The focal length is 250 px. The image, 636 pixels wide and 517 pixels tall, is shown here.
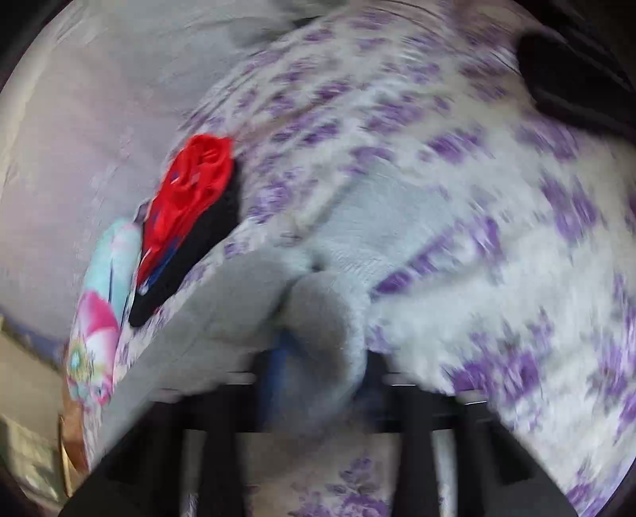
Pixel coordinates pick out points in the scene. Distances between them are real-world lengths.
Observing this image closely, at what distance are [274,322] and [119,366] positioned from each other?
411 mm

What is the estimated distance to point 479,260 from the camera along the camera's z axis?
105mm

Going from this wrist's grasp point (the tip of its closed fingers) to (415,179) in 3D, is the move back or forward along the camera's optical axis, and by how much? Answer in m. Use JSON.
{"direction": "forward", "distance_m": 0.023}

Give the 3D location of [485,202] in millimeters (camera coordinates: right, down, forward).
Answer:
(98, -41, 115)

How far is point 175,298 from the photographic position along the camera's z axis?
0.28m

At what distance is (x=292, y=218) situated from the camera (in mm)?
208

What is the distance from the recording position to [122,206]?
0.47 meters

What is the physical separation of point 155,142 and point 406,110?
19.07 inches

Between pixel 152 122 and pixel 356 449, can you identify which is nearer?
pixel 356 449

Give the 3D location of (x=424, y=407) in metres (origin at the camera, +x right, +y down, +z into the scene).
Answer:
(0.033, 0.043, 0.064)

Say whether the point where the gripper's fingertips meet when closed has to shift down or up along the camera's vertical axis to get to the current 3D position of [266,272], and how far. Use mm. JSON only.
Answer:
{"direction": "up", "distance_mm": 36}

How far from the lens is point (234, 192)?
11.09 inches

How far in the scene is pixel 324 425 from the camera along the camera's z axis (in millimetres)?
101

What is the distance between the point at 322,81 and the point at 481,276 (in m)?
0.31

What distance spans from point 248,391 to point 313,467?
2.65 inches

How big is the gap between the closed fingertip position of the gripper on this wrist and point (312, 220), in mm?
98

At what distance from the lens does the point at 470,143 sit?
0.455ft

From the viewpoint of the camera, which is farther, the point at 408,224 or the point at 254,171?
the point at 254,171

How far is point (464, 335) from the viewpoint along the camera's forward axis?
95 millimetres

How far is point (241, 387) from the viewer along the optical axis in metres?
0.07

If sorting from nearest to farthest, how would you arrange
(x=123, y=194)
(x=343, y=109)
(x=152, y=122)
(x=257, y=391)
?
1. (x=257, y=391)
2. (x=343, y=109)
3. (x=152, y=122)
4. (x=123, y=194)

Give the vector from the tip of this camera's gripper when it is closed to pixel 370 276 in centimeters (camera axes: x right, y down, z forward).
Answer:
(2.7, -3.4, 0.2)

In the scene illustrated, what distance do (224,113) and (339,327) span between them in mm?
387

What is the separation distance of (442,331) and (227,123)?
1.286 feet

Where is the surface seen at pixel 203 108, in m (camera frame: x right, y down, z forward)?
(-0.207, -0.291, 0.331)

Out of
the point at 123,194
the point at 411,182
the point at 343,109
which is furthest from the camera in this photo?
the point at 123,194

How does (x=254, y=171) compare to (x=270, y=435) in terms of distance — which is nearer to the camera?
(x=270, y=435)
